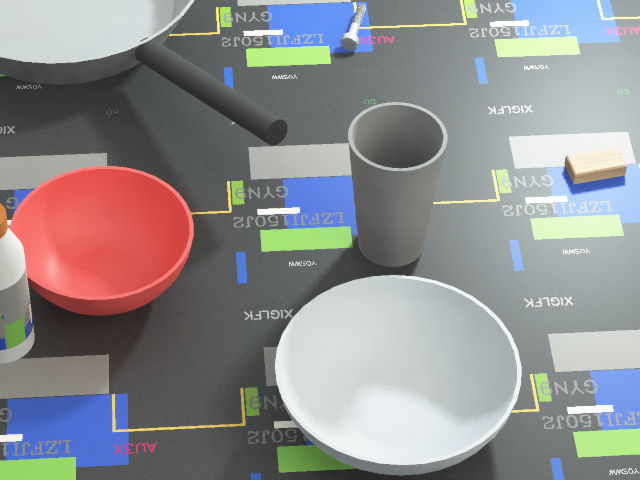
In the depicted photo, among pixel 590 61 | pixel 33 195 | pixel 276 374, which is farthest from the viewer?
pixel 590 61

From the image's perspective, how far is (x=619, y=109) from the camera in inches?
68.02

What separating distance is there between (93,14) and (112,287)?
1.034ft

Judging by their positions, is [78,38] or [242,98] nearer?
[242,98]

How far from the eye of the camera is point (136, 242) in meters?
1.607

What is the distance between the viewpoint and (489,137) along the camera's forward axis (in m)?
1.702

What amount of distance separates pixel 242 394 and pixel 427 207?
0.198m

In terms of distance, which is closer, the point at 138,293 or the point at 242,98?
the point at 138,293

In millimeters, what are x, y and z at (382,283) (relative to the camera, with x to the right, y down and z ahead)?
(46, 32, 1530)

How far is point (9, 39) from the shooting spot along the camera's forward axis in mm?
1768

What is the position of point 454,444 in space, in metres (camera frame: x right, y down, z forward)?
(0.094, 0.144, 1.475)

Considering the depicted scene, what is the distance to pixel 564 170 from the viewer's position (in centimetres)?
167.8

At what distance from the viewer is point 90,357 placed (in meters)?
1.536

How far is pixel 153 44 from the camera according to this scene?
170.4cm

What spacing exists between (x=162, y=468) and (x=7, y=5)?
1.686ft

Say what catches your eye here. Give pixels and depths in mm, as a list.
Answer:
- cup [395, 192]: 1532 mm
- bolt [351, 36]: 1761 mm

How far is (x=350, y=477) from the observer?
4.807 feet

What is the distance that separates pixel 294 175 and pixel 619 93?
0.287m
